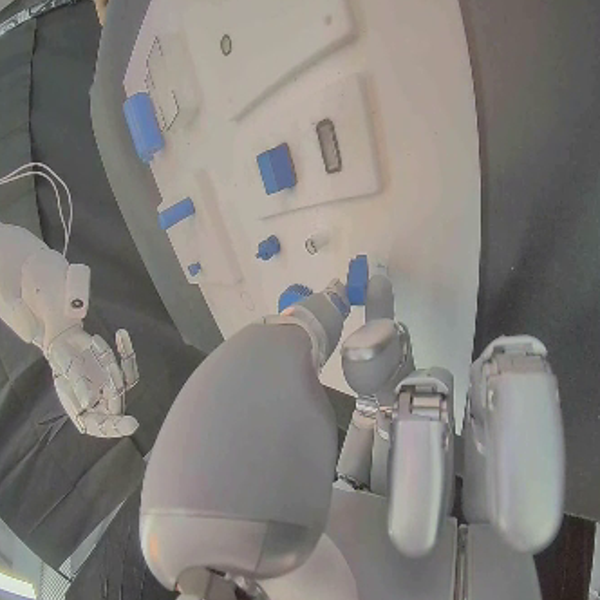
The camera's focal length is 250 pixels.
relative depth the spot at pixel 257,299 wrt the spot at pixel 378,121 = 6.7 inches
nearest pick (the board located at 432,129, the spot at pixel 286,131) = the board located at 432,129
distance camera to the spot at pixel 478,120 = 3.2 inches
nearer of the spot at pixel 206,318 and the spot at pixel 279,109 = the spot at pixel 279,109
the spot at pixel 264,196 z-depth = 7.4 inches
